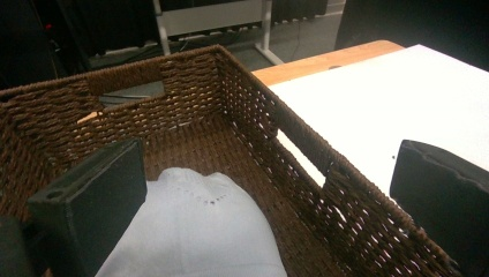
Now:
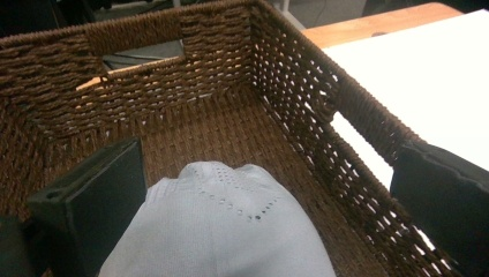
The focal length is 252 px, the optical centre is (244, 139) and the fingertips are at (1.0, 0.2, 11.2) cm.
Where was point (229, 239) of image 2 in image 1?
[189, 215]
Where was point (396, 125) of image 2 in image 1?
[308, 131]
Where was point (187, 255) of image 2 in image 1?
[158, 227]
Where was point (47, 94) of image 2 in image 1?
[54, 126]
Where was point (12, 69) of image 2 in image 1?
[29, 108]
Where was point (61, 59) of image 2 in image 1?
[67, 99]
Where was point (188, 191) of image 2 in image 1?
[162, 187]
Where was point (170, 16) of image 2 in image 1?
[151, 64]
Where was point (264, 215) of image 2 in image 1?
[218, 201]
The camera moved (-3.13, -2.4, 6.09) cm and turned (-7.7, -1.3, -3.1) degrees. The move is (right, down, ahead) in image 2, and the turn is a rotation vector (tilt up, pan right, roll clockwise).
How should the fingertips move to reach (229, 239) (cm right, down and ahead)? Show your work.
Match in image 1: (189, 215)
Lens distortion: small
With the camera's turn undone = (189, 215) rotated by (7.7, 1.3, 3.1) degrees = (194, 176)
Parallax in y = 176 − 239 = -63 px
Pixels from centre = 176 − 139 = 37 px
Depth = (focal length × move down − pixels from centre × move ahead) / parallax = (252 × (-2.4) − 37 × 6.09) / (-63) = (-604.8 − 225.33) / (-63) = -830.13 / (-63) = 13.2 cm
Right of the camera = (x − centre x) × depth / focal length = (229 − 244) × 13.2 / 252 = -0.8 cm
Down from the camera = (y − centre y) × depth / focal length = (239 − 139) × 13.2 / 252 = 5.2 cm
Offset = (right, down, depth) − fingertips = (-0.8, 5.2, 13.2) − (1.0, 0.2, 11.2) = (-1.8, 5.0, 2.0) cm
Is that point where the fingertips would close? no
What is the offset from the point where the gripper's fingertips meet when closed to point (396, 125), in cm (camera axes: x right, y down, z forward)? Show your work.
Match in image 1: (308, 131)
Lens distortion: small
With the camera's turn undone = (308, 131) rotated by (7.7, 1.3, 3.1) degrees = (316, 100)
Parallax in x = 316 − 396 = -80 px
Pixels from centre = 316 − 244 = 72 px
Depth = (focal length × move right − pixels from centre × move ahead) / parallax = (252 × (-3.13) − 72 × 6.09) / (-80) = (-788.76 − 438.48) / (-80) = -1227.24 / (-80) = 15.3 cm
Right of the camera = (x − centre x) × depth / focal length = (396 − 244) × 15.3 / 252 = 9.2 cm
Down from the camera = (y − centre y) × depth / focal length = (125 − 139) × 15.3 / 252 = -0.9 cm
Offset = (right, down, depth) − fingertips = (9.2, -0.9, 15.3) − (1.0, 0.2, 11.2) = (8.2, -1.1, 4.1) cm
Is that point where the fingertips would close? no
